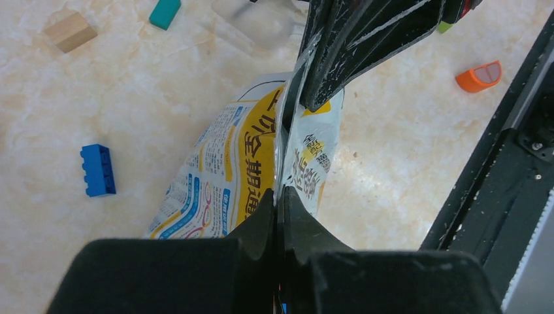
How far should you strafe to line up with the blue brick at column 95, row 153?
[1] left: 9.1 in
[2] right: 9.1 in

1

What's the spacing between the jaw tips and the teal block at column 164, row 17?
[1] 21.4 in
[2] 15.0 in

2

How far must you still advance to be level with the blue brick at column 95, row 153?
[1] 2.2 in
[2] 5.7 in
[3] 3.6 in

2

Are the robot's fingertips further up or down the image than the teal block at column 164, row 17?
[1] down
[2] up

1

